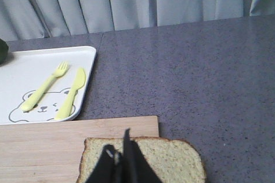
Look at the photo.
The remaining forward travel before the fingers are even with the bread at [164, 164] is 6.8 in.
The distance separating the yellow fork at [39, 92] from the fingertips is 17.0 in.
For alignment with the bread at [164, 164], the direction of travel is right.
